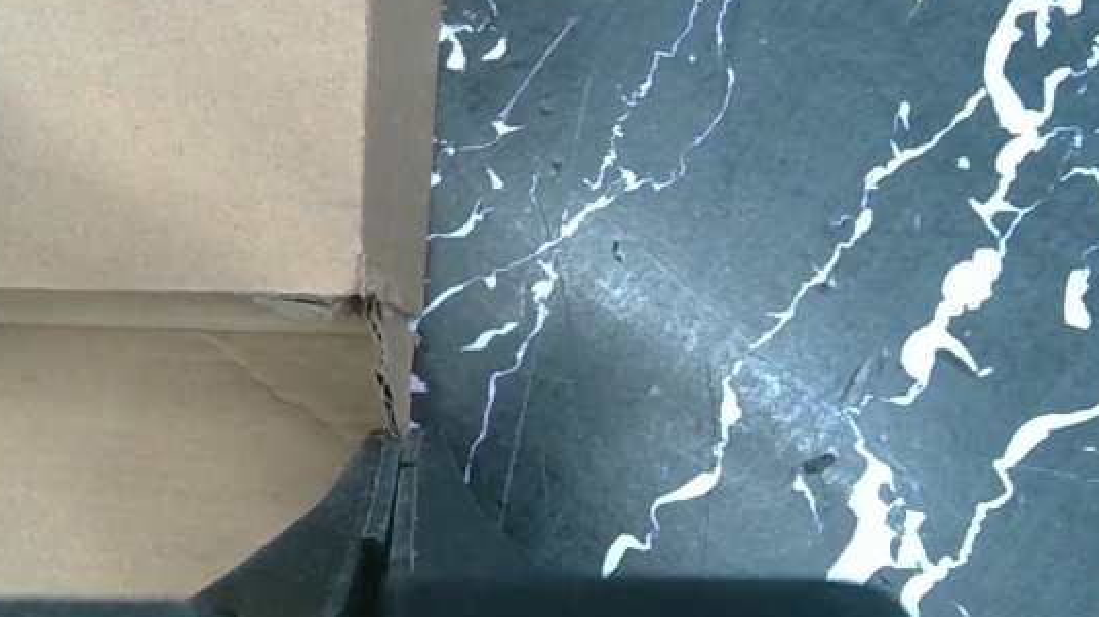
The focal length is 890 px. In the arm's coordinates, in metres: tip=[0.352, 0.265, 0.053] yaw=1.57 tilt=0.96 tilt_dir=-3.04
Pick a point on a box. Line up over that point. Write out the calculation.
Box: at (87, 173)
Where the gripper would land: (430, 445)
Gap right in the image: about -0.042 m
Gap up in the image: about 0.041 m
Image right, in the arm's axes = (cos(yaw), sin(yaw)) = (cos(1.57), sin(1.57)) = (0.001, 1.000)
Image up, in the arm's axes = (-sin(yaw), cos(yaw)) = (-1.000, 0.001)
Move = gap right * image right + gap up * image up = -0.042 * (0.001, 1.000) + 0.041 * (-1.000, 0.001) = (-0.041, -0.042) m
Goal = tip + move = (0.352, 0.265) + (-0.041, -0.042) = (0.311, 0.223) m
Length of the move = sqrt((-0.041)^2 + (-0.042)^2) = 0.059 m
Lined up before moving (within 0.02 m)? 0.059 >= 0.02, so no
